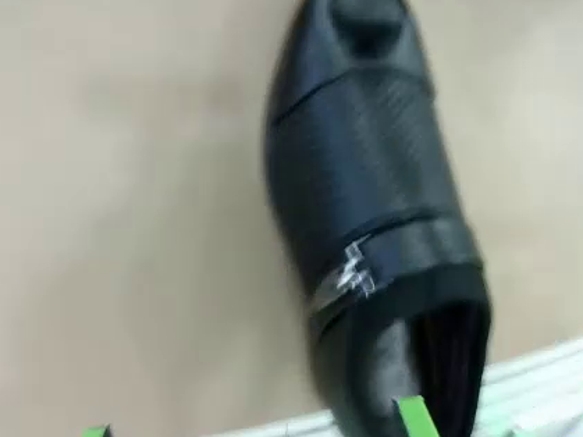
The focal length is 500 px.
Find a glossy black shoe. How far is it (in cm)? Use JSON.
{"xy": [362, 192], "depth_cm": 21.3}
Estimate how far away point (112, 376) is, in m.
0.276
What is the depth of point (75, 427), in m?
0.280
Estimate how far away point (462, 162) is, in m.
0.288
